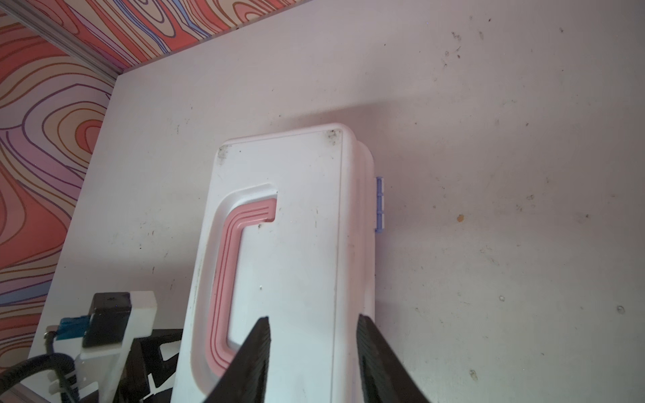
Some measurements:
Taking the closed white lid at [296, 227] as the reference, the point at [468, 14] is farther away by 125 millimetres.
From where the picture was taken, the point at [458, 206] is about 245 millimetres away.
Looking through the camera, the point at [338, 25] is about 377 millimetres away.
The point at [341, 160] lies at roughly 168 millimetres from the camera.
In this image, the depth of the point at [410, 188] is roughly 268 millimetres.
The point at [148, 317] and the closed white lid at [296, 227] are 162 millimetres apart.
